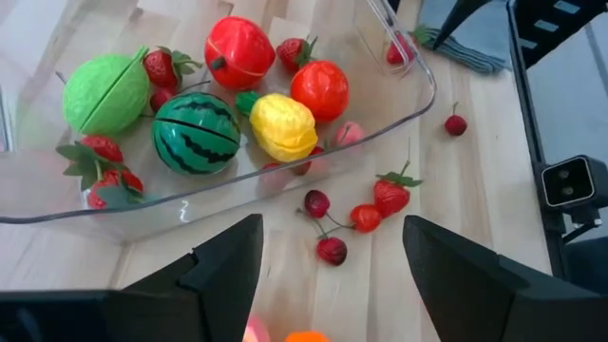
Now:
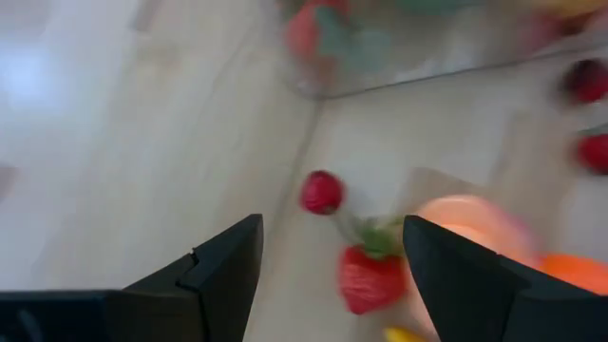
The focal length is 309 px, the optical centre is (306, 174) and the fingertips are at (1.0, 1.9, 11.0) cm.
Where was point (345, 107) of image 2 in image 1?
[147, 247]
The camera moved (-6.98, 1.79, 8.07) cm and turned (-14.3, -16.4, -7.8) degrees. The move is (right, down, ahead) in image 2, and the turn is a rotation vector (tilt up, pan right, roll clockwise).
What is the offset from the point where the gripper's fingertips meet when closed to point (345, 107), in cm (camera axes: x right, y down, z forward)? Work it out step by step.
In image 1: (147, 247)
Lens distortion: small
Without the rotation = (147, 247) rotated by (14.3, 16.4, 7.8) degrees = (246, 151)
Parallax in x = 246 − 345 = -99 px
Pixels from centre = 246 − 306 = -60 px
Depth = (focal length × move right − pixels from centre × move ahead) / parallax = (309 × (-6.98) − (-60) × 8.07) / (-99) = (-2156.82 − (-484.2)) / (-99) = -1672.62 / (-99) = 16.9 cm
Right of the camera = (x − centre x) × depth / focal length = (345 − 306) × 16.9 / 309 = 2.1 cm
Down from the camera = (y − centre y) × depth / focal length = (107 − 174) × 16.9 / 309 = -3.7 cm
Offset = (right, down, depth) − fingertips = (2.1, -3.7, 16.9) − (1.0, 1.9, 11.0) = (1.1, -5.6, 5.9) cm
Between the fingers? no
